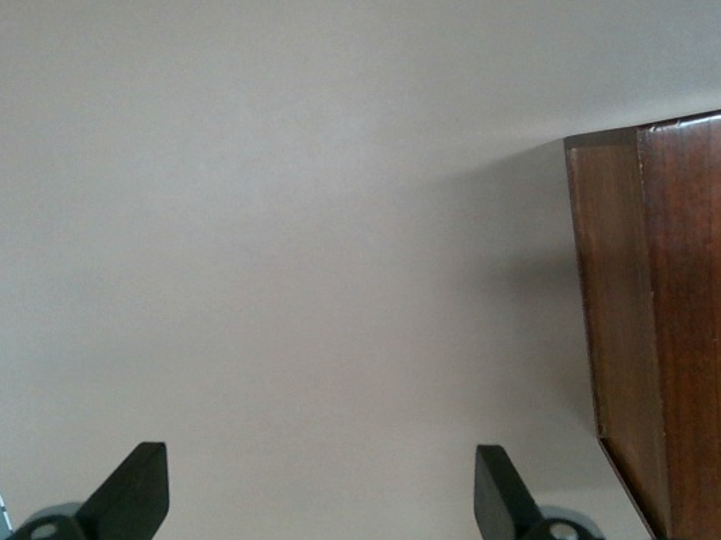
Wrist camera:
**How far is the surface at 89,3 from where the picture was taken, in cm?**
58.9 centimetres

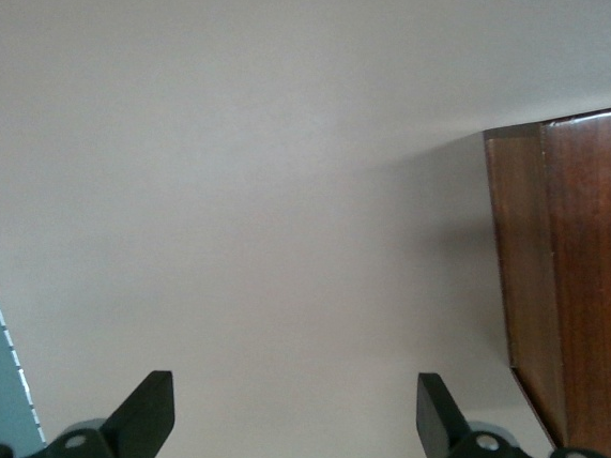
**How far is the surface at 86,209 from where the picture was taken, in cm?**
67.1 centimetres

